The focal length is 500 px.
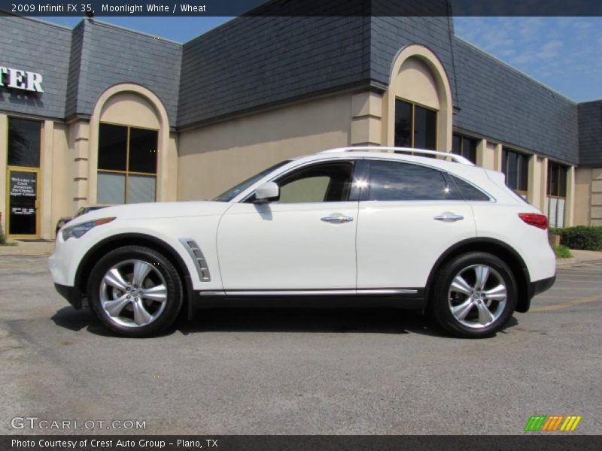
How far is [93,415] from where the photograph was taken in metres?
2.94

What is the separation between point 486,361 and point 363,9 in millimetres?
10068

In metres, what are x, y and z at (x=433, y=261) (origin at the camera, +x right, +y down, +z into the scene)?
(1.23, 0.34, 4.61)

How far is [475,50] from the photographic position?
1748 cm

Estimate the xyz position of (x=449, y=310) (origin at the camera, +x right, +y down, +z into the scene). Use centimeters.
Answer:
(138, 79, 461)

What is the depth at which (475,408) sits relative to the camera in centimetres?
311

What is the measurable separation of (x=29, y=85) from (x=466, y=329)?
16.7 meters

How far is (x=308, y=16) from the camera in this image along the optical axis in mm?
13516

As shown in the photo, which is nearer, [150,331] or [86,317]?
[150,331]

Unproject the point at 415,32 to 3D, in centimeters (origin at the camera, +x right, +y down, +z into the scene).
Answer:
(303, -509, 1309)

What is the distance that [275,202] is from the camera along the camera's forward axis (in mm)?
4680

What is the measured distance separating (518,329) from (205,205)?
11.3 feet

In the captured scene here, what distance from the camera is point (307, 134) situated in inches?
530

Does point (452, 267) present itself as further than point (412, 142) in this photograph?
No

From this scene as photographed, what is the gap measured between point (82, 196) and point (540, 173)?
61.7 feet

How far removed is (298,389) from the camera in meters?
3.39

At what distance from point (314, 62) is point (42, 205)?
1081 centimetres

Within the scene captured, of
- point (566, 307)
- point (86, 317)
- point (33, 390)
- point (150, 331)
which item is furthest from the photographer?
point (566, 307)

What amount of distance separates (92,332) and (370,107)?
883cm

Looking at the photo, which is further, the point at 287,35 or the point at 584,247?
the point at 584,247

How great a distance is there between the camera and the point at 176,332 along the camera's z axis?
4781 millimetres

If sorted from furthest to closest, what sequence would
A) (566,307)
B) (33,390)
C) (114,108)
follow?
1. (114,108)
2. (566,307)
3. (33,390)

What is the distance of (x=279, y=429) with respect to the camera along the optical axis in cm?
280
